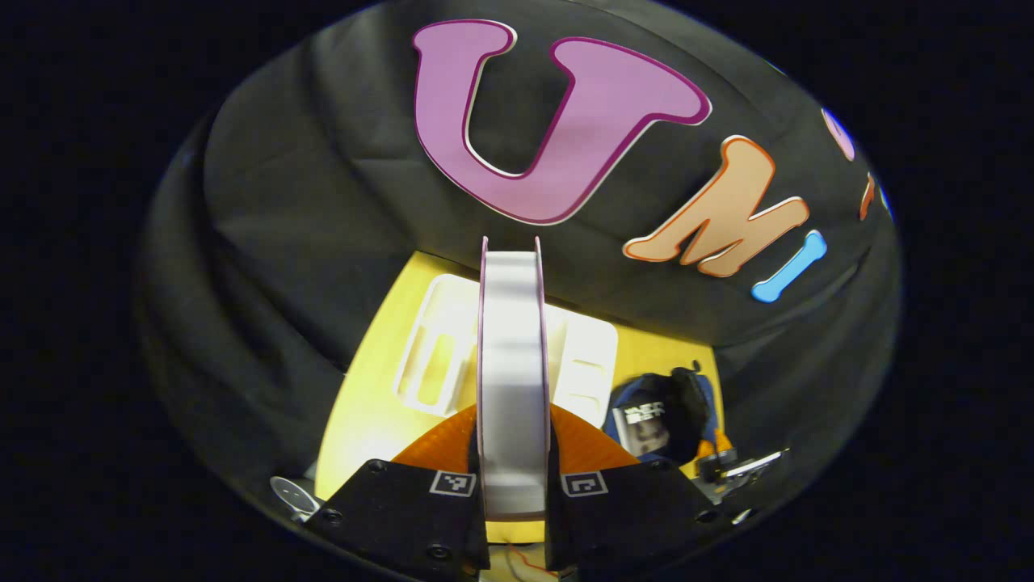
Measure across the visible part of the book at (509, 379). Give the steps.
Actual size ~ 3.3 cm
Opposite edges: (477, 380), (548, 378)
Size in pixels = sqrt((548 - 477)**2 + (380 - 378)**2) = 71 px
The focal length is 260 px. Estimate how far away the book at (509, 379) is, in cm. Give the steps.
Depth = focal length * actual size / size in pixels = 260 * 3.3 / 71 = 12.1 cm
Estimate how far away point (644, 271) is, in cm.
44.1
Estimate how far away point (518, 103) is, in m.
0.210
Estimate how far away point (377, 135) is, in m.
0.245
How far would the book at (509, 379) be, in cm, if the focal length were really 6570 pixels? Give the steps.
Depth = focal length * actual size / size in pixels = 6570 * 3.3 / 71 = 305.4 cm
